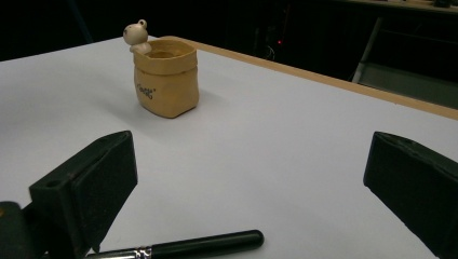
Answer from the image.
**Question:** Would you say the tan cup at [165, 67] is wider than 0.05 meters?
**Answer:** Yes

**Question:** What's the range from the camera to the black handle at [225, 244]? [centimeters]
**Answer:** 15.2 centimeters

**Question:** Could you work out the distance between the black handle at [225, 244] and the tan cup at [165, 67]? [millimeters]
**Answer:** 187 millimeters

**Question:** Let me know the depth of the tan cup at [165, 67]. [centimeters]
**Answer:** 25.5 centimeters

